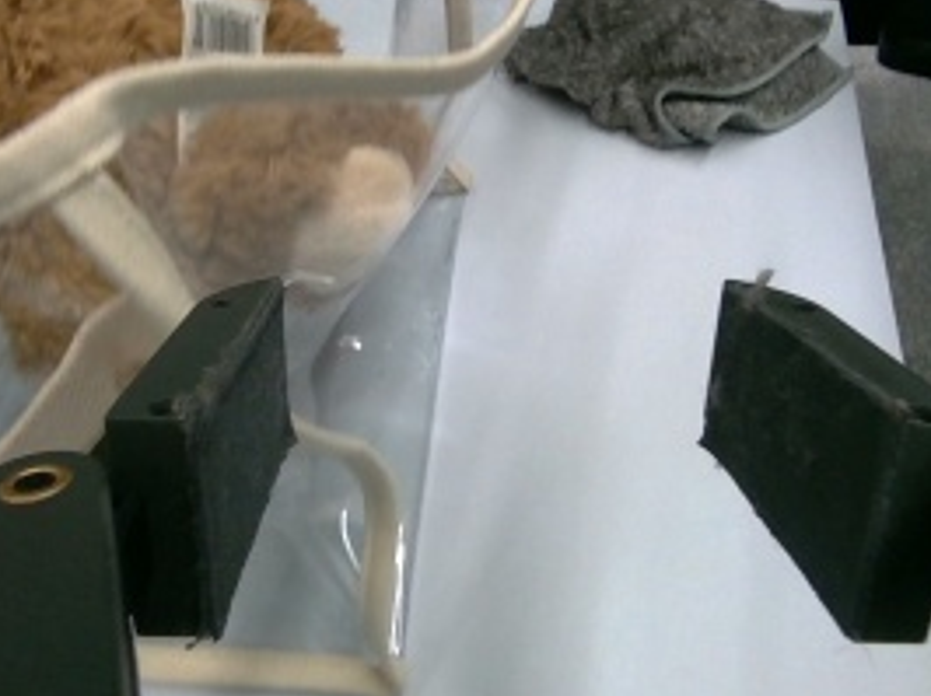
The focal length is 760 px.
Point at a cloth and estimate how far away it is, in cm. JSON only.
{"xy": [670, 50], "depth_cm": 41.9}
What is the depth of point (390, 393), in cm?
31.8
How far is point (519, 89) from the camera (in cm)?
46.1
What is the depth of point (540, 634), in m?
0.248
